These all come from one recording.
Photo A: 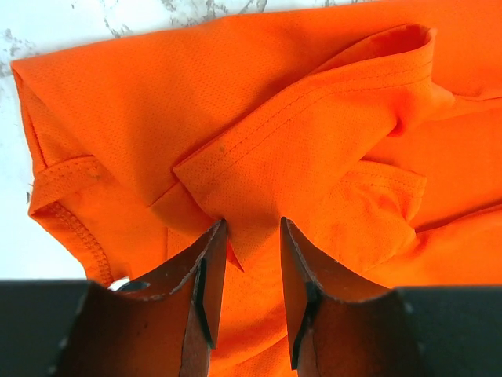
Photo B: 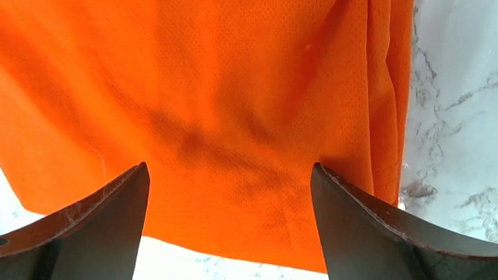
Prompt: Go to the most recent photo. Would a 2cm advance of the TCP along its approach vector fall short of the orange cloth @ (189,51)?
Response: Yep

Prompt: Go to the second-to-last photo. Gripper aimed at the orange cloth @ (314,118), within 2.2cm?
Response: Nope

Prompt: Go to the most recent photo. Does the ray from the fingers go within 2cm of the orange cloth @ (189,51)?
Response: Nope

